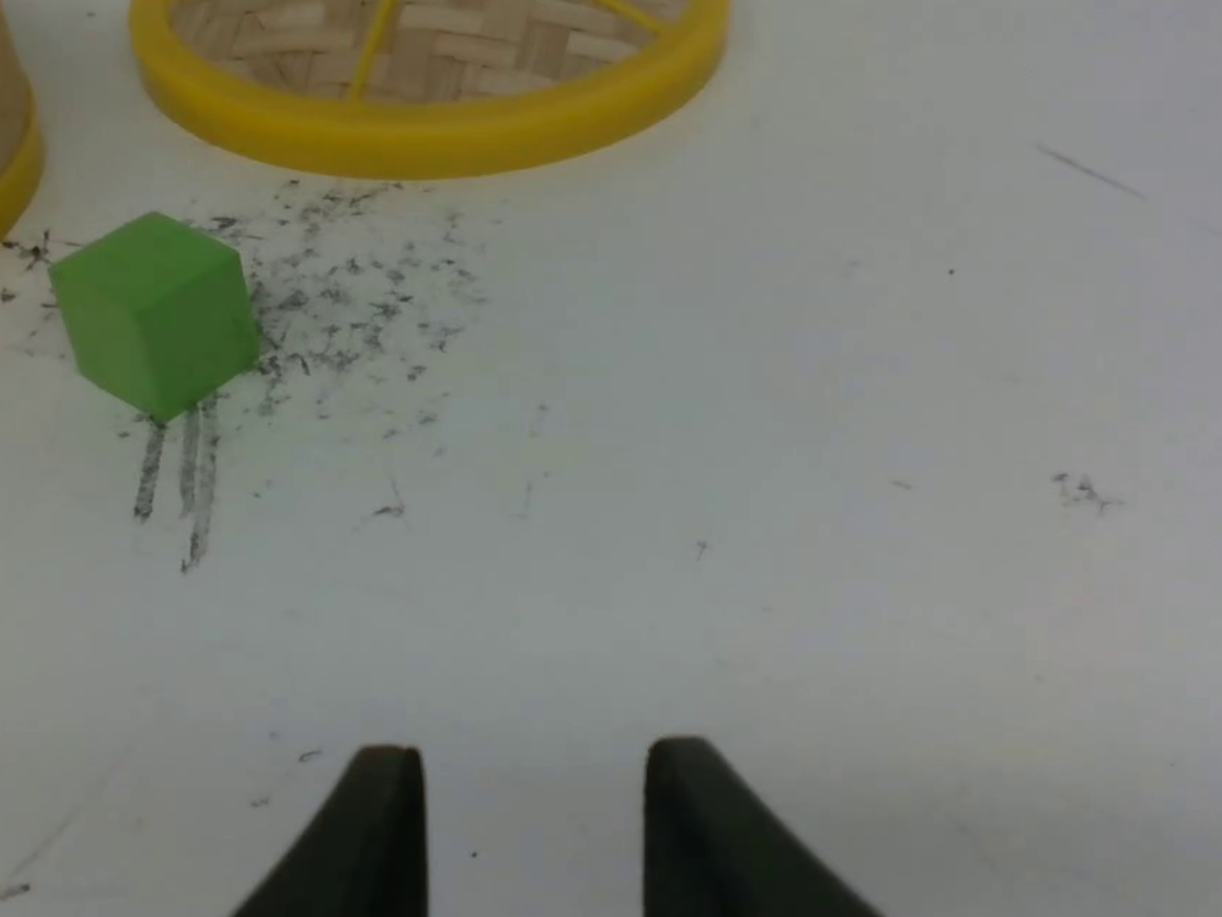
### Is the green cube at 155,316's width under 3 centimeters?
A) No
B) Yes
A

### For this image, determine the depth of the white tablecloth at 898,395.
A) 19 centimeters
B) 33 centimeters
B

